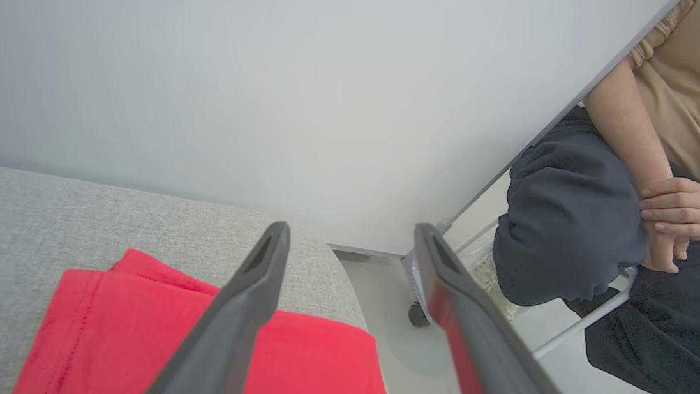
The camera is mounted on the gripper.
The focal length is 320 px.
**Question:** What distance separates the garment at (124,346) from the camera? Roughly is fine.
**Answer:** Estimated at 6in.

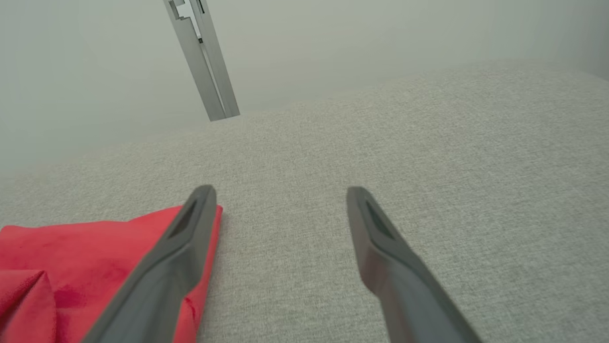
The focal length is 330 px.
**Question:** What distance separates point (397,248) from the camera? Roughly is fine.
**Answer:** Estimated at 3in.

